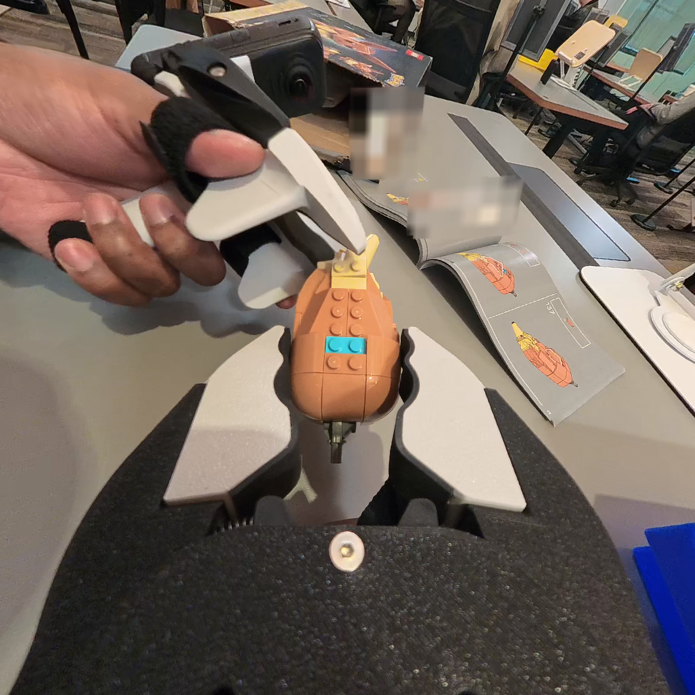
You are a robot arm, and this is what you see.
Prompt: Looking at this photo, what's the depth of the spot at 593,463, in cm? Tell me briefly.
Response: It's 21.7 cm away.

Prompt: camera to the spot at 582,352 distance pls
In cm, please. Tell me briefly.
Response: 28.1 cm.

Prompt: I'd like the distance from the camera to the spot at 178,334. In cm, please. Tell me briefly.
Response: I'd say 19.6 cm.

